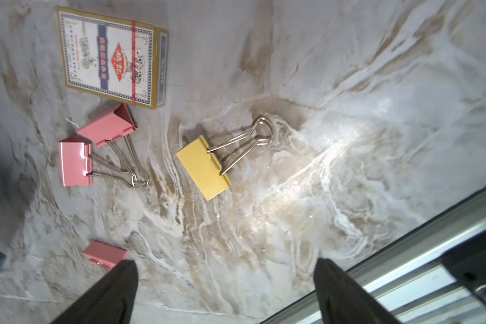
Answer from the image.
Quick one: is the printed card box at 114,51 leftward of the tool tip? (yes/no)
yes
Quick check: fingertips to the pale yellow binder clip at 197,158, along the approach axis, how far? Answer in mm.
That'd be 96 millimeters.
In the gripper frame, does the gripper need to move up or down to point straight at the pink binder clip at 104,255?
In the tool frame, pointing straight at the pink binder clip at 104,255 requires the gripper to move down.
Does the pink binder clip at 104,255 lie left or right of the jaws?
Easy: left.
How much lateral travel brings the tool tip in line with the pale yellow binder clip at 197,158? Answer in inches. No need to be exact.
About 1 inch to the left, I think.
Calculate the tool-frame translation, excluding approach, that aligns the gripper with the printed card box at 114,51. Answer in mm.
The gripper should go 90 millimeters left and 82 millimeters up.
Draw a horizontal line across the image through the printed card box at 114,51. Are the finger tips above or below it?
In the image, the finger tips are below the printed card box at 114,51.
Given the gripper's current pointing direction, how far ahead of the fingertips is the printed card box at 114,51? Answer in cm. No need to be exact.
Roughly 11 centimeters ahead of the tips.
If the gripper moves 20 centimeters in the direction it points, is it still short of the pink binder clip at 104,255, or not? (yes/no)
no
